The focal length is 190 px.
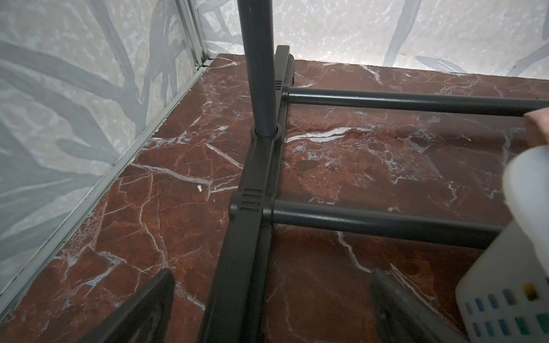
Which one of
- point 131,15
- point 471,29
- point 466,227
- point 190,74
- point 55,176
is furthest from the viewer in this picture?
point 190,74

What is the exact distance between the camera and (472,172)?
0.207 meters

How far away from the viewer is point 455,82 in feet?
1.004

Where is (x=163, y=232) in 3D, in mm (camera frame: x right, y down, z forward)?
(-101, 54, 178)

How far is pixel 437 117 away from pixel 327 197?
0.658 ft

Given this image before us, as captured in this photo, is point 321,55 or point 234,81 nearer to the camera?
point 234,81

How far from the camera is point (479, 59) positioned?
1.096ft

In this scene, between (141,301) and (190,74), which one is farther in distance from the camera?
(190,74)

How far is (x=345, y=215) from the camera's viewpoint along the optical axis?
150 millimetres

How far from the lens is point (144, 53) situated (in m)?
0.314

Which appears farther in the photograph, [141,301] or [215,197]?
[215,197]

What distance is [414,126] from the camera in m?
0.250

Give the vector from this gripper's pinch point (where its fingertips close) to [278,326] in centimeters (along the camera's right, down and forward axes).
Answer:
(0.3, 5.3, 4.1)

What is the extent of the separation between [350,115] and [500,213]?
17.4cm

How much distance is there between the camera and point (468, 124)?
0.250 metres

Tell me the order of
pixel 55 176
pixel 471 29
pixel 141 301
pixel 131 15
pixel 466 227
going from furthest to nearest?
pixel 471 29 → pixel 131 15 → pixel 55 176 → pixel 466 227 → pixel 141 301

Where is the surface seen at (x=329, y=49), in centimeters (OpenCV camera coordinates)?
(11.0, -22.1, 37.6)

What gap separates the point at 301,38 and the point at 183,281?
16.13 inches

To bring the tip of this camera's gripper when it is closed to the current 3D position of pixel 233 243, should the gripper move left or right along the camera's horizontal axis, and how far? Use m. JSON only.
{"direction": "left", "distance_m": 0.028}

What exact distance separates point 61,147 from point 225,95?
210mm

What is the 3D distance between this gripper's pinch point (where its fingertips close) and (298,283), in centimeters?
6.8

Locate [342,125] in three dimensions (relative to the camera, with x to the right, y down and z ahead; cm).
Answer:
(9.2, -5.5, 25.5)

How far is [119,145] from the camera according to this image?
29.5 cm

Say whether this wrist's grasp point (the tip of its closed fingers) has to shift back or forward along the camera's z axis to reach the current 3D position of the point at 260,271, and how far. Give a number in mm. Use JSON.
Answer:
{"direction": "forward", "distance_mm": 39}

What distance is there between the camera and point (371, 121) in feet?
0.845

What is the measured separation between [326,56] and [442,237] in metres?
0.356

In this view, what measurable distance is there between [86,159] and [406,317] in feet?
1.165
